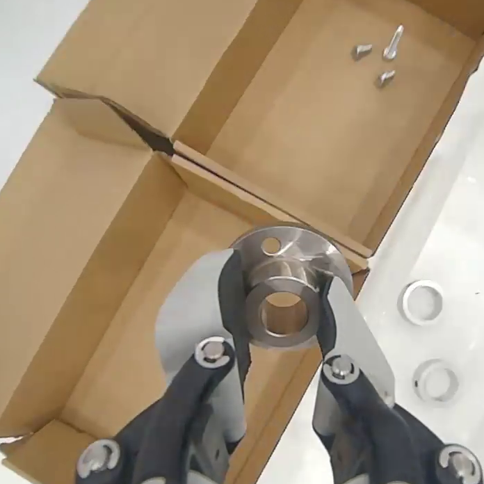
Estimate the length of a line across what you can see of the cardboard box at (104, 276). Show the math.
Real size ≈ 31.5 cm
Endpoints: (7, 436), (178, 156)
Apparent size = √((178 − 7)² + (436 − 156)²) = 328 px
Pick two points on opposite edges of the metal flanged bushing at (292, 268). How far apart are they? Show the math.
Real size ≈ 4.9 cm
Endpoints: (285, 225), (306, 345)
Apparent size = √((306 − 285)² + (345 − 225)²) = 122 px
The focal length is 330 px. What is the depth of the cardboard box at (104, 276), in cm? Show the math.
Distance = focal length × real size / apparent size = 330 × 31.5 / 328 = 31.7 cm
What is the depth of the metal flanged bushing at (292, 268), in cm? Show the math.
Distance = focal length × real size / apparent size = 330 × 4.9 / 122 = 13.3 cm
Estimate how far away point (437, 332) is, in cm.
36.3
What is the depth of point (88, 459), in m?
0.072
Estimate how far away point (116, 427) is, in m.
0.354
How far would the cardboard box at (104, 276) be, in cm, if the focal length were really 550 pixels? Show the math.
Distance = focal length × real size / apparent size = 550 × 31.5 / 328 = 52.8 cm
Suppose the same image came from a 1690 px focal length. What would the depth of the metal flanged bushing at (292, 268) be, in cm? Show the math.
Distance = focal length × real size / apparent size = 1690 × 4.9 / 122 = 67.9 cm
